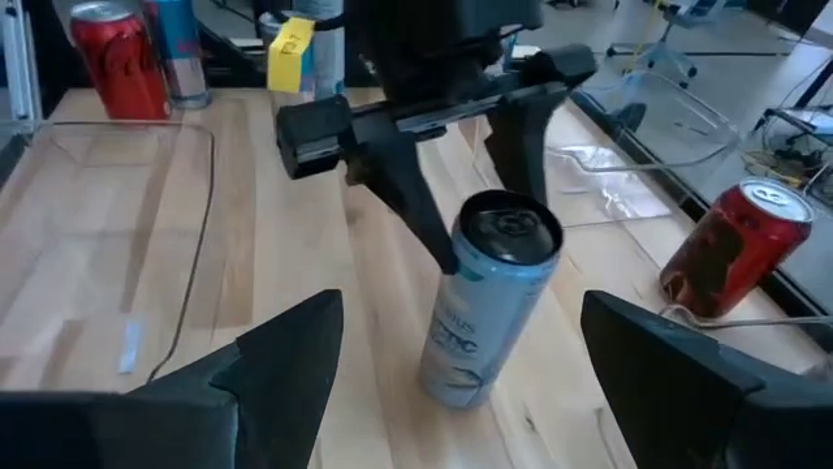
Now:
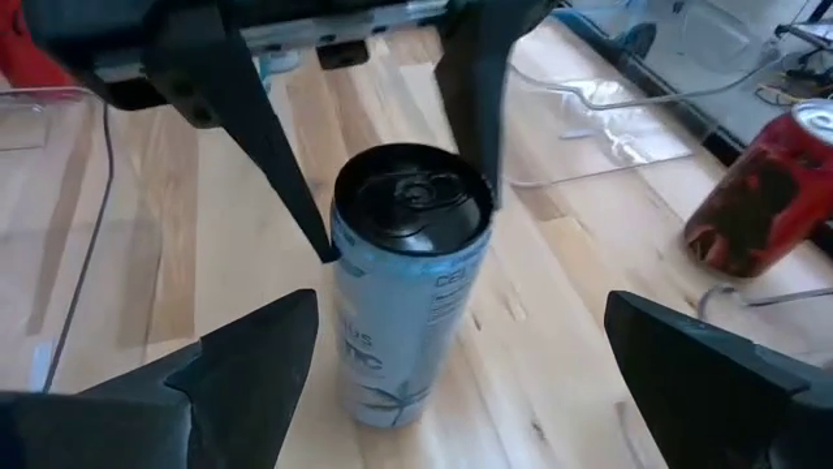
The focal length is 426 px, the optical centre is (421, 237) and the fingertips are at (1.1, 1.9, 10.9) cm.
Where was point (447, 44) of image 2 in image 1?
[495, 125]
